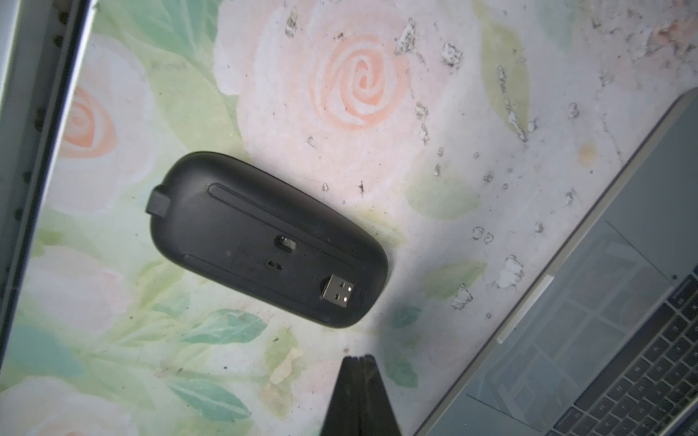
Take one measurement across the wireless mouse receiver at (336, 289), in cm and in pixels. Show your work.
Actual span ≈ 1.5 cm
Endpoints: (325, 285), (350, 296)
Span in the image = √((350 − 325)² + (296 − 285)²) = 27 px
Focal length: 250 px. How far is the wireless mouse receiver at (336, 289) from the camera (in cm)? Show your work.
Depth = focal length × actual span ÷ span in the image = 250 × 1.5 ÷ 27 = 13.9 cm
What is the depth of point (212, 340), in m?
0.151
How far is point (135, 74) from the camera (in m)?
0.112
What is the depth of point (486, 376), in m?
0.171
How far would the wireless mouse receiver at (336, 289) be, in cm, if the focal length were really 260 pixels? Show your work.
Depth = focal length × actual span ÷ span in the image = 260 × 1.5 ÷ 27 = 14.4 cm
